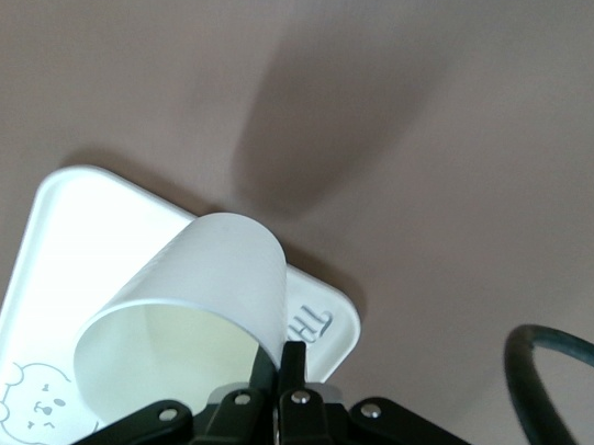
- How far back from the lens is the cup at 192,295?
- 14 centimeters.
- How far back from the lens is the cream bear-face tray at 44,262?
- 29 centimeters.
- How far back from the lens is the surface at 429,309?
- 29 centimeters.
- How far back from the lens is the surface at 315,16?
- 21 centimeters.
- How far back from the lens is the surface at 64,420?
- 37 centimeters.
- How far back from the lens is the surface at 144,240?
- 28 centimeters.
